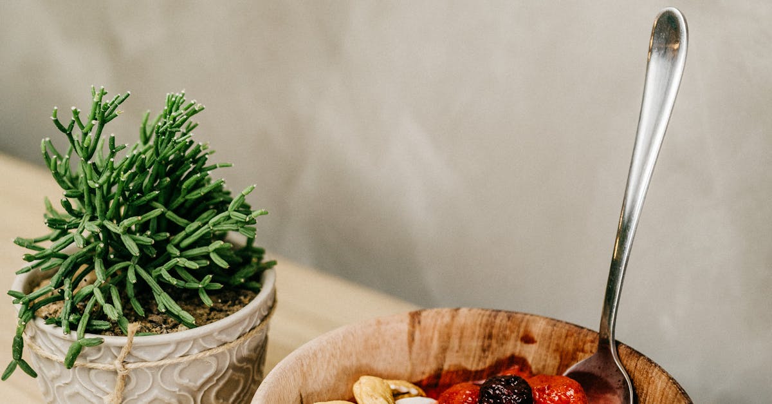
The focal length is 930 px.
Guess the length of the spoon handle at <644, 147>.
about 132 mm
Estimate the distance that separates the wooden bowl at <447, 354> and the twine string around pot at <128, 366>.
about 128 mm
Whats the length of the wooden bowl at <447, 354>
about 163 mm
